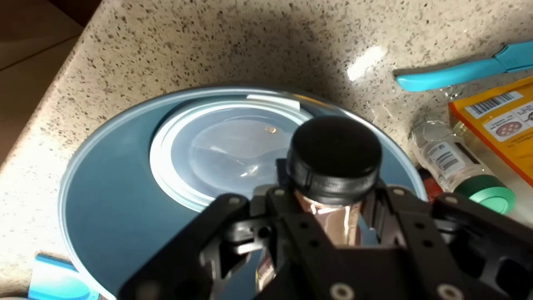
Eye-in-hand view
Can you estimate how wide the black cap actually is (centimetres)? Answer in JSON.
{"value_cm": 3.9}
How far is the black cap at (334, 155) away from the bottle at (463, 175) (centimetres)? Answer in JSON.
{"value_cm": 18.4}
